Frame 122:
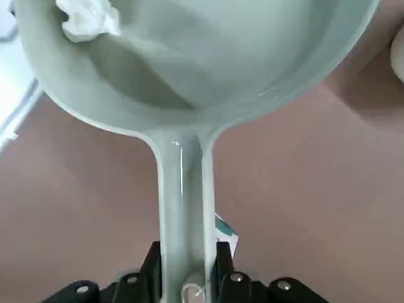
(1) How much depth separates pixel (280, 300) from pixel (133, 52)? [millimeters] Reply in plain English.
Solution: Pixel (133, 52) is farther from the camera than pixel (280, 300) by 106 mm.
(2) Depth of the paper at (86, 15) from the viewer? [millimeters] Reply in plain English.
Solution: From the lens, the paper at (86, 15) is about 195 mm away.
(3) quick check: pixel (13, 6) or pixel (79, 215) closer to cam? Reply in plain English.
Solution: Of pixel (13, 6) and pixel (79, 215), nearest the camera position is pixel (13, 6).
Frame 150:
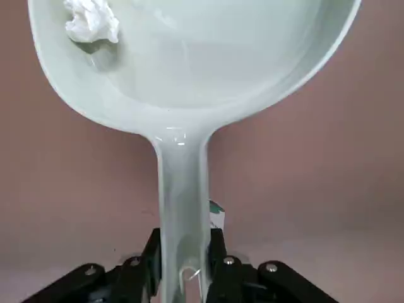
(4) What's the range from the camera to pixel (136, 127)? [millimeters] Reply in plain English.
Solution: Relative to the camera, pixel (136, 127) sits at a depth of 150 mm.
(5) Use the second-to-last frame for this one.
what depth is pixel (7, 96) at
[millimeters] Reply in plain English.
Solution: The depth at pixel (7, 96) is 502 mm.
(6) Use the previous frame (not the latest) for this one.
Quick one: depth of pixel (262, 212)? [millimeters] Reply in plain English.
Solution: The distance from the camera to pixel (262, 212) is 422 mm.
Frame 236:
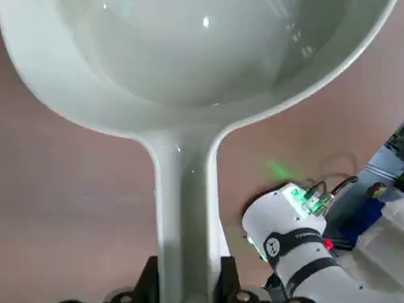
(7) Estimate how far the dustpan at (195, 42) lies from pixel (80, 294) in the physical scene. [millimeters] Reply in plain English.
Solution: Between pixel (80, 294) and the dustpan at (195, 42), the distance is 698 mm.
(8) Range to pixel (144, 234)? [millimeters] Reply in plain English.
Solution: The z-distance from the camera to pixel (144, 234) is 650 mm.
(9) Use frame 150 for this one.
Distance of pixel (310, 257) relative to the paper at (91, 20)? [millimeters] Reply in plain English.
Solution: The distance separating the paper at (91, 20) and pixel (310, 257) is roughly 476 mm.
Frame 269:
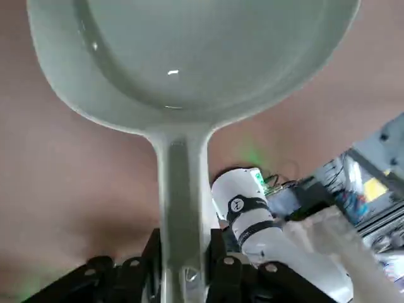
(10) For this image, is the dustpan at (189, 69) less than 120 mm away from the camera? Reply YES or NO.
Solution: NO
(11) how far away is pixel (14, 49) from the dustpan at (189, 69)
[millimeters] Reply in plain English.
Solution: Between the dustpan at (189, 69) and pixel (14, 49), the distance is 392 mm.
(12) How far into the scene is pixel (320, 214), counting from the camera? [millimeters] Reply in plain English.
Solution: The depth at pixel (320, 214) is 1376 mm.
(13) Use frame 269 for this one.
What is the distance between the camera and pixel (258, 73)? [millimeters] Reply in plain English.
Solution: Measured from the camera, pixel (258, 73) is 178 mm away.
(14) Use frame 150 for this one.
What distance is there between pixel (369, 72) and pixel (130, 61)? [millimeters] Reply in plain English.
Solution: Measured point to point, pixel (369, 72) and pixel (130, 61) are 365 mm apart.
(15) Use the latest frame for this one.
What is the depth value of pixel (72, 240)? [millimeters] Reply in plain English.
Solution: Relative to the camera, pixel (72, 240) sits at a depth of 735 mm.
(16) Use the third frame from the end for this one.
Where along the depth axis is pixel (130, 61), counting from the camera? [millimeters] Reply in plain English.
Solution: Measured from the camera, pixel (130, 61) is 197 mm away.
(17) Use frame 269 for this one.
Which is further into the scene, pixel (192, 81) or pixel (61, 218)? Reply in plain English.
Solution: Depth comparison of pixel (192, 81) and pixel (61, 218): the farther is pixel (61, 218).
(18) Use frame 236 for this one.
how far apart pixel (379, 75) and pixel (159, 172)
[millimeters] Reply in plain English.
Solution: The distance from pixel (379, 75) to pixel (159, 172) is 608 mm.
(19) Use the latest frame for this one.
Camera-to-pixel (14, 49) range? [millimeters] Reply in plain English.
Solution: The depth at pixel (14, 49) is 407 mm.
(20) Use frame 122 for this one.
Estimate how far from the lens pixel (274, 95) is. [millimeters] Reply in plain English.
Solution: The camera is separated from pixel (274, 95) by 157 mm.
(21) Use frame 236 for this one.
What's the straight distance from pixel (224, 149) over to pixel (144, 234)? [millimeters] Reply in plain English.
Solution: The actual distance between pixel (224, 149) and pixel (144, 234) is close to 254 mm.
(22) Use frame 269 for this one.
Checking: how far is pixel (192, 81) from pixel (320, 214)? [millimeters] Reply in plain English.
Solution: Measured in 3D, the distance from pixel (192, 81) to pixel (320, 214) is 1426 mm.
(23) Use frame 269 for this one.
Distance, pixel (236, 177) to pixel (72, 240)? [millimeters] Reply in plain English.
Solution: Pixel (72, 240) lies at a distance from pixel (236, 177) of about 529 mm.
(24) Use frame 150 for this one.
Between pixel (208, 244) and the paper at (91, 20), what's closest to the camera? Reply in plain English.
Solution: Between pixel (208, 244) and the paper at (91, 20), the one closer to the camera is pixel (208, 244).
